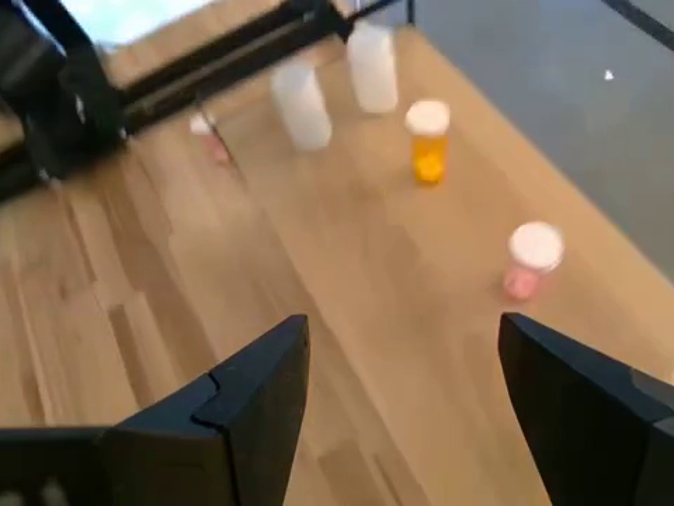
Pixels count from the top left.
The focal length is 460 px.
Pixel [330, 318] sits 29.9cm from the camera.
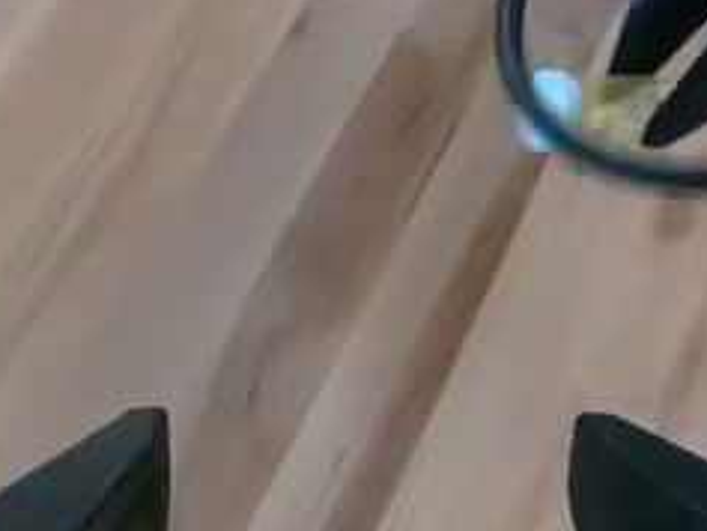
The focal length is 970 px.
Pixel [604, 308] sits 43.6cm from the camera.
